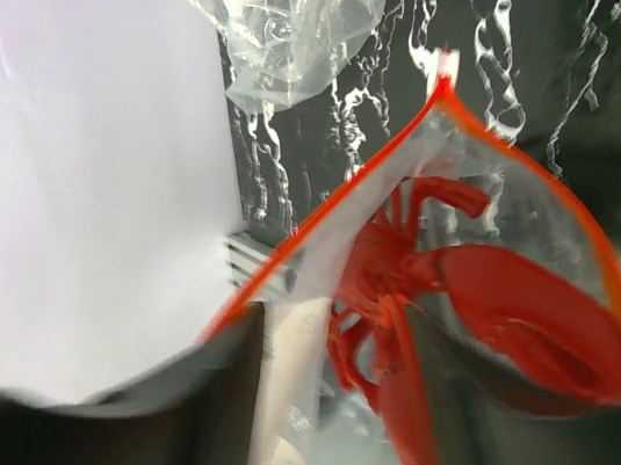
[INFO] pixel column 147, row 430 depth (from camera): 0.054 m
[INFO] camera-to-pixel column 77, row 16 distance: 0.515 m
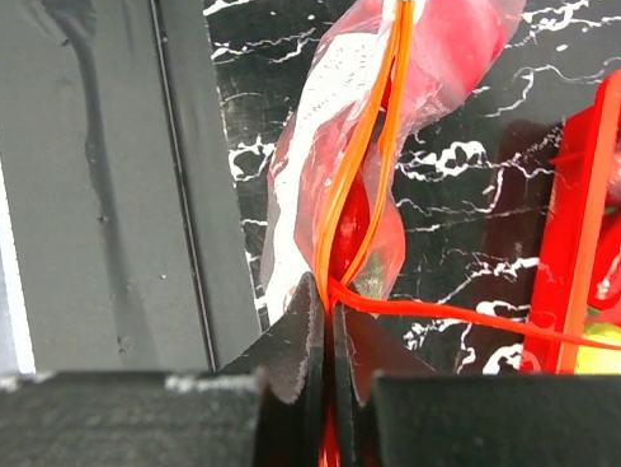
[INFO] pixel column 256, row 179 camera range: 0.382 m
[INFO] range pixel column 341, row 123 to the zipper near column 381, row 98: 0.019 m
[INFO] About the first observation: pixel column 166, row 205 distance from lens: 0.615 m
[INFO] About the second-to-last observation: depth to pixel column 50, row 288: 0.558 m
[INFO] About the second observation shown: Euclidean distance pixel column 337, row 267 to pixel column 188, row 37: 0.321 m
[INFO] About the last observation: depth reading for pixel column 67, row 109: 0.367 m
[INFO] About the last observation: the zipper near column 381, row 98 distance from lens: 0.121 m
